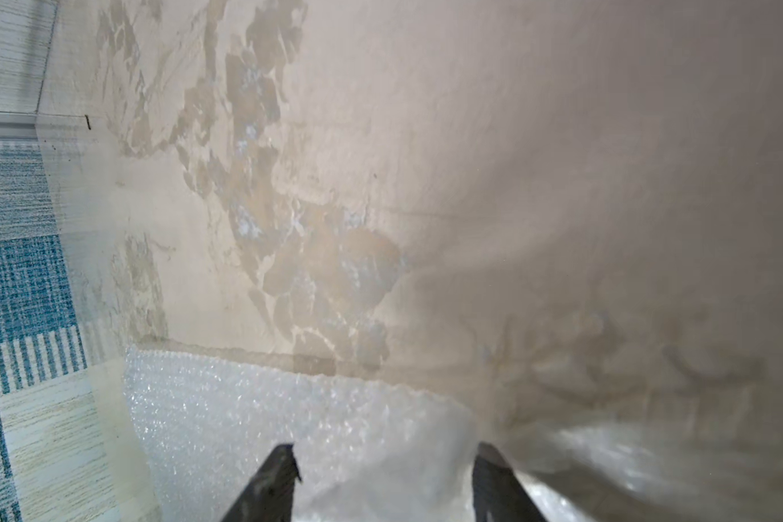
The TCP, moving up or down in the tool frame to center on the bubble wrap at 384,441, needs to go 23 mm down.
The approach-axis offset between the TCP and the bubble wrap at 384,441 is 26 mm.
